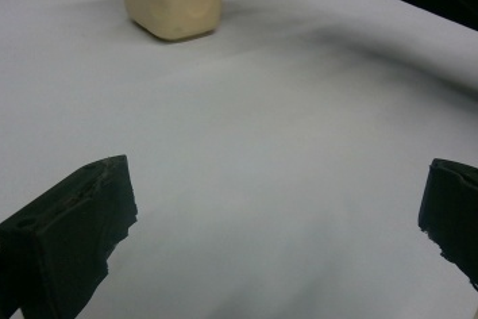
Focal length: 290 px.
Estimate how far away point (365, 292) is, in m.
0.153
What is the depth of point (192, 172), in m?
0.190
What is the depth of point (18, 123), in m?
0.194
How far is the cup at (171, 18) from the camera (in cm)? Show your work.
Actual size: about 9.2 cm
Edge pixels: (130, 18), (219, 18)
Size in the image = 219 - 130 = 89 px
Distance = focal length * actual size / size in the image = 290 * 9.2 / 89 = 30.0 cm
